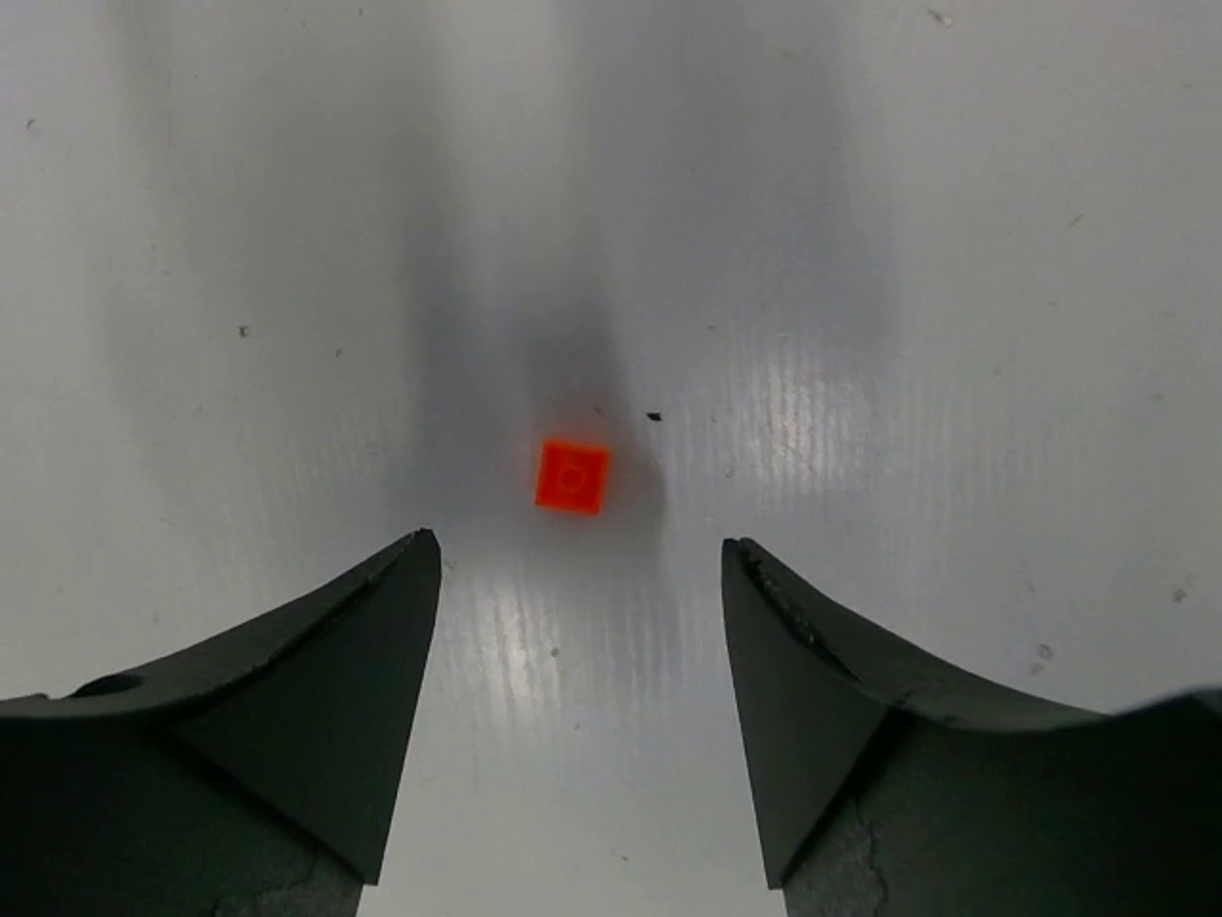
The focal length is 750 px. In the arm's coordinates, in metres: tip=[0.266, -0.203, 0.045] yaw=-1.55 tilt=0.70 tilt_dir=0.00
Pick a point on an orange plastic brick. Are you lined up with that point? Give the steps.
Orange plastic brick: pixel (569, 469)
Spot straight below the gripper: (583, 509)
Gap right in the picture ~ -0.004 m
Gap up in the picture ~ 0.010 m
Picture right, in the arm's axes = (cos(yaw), sin(yaw)) = (cos(-1.55), sin(-1.55)) = (0.021, -1.000)
Picture up, in the arm's axes = (-sin(yaw), cos(yaw)) = (1.000, 0.021)
Move = gap right * picture right + gap up * picture up = -0.004 * (0.021, -1.000) + 0.010 * (1.000, 0.021) = (0.010, 0.004) m
New position = tip + move = (0.266, -0.203) + (0.010, 0.004) = (0.276, -0.199) m
Length of the move = sqrt(0.010**2 + 0.004**2) = 0.011 m
Lined up (within 0.02 m)? 0.011 < 0.02, so yes
